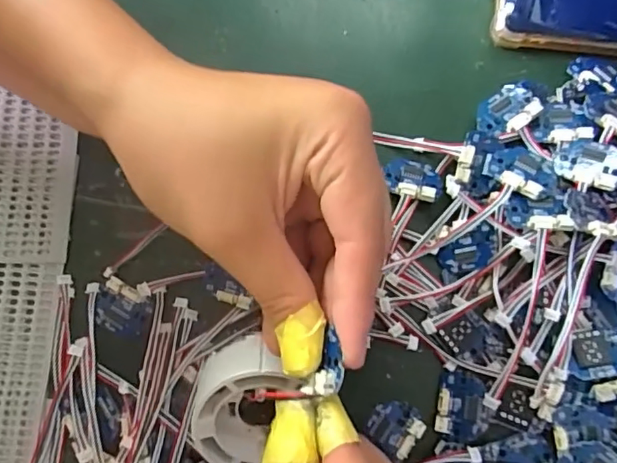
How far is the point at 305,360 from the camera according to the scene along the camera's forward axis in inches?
6.82

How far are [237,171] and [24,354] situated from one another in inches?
6.08

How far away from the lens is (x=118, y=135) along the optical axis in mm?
172

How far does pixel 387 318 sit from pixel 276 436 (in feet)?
0.300

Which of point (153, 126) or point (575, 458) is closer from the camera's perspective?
point (153, 126)

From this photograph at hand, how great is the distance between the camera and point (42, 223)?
0.853 feet

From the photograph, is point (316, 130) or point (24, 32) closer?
point (316, 130)

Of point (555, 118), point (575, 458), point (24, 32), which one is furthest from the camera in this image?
point (555, 118)

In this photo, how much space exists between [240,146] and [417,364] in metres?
0.139

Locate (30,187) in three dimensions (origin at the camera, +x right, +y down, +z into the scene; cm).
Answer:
(-13.6, -2.1, 26.4)

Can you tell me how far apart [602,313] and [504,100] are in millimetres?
110

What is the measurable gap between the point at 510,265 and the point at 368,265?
0.377 ft

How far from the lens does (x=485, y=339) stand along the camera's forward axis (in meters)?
0.241

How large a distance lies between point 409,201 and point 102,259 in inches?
5.84

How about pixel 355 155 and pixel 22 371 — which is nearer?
pixel 355 155

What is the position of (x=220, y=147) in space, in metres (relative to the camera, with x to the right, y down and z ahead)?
(-0.027, -0.026, 0.164)

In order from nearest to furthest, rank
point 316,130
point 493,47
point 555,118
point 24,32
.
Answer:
point 316,130
point 24,32
point 555,118
point 493,47

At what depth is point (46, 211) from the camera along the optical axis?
26.2 centimetres

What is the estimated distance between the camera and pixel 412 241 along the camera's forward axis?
254 mm

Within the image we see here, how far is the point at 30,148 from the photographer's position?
26.6cm

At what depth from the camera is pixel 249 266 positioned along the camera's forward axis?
0.554 ft

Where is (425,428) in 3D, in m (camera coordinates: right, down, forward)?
(0.051, 0.085, 0.231)

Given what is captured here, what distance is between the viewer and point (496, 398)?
22.7 centimetres
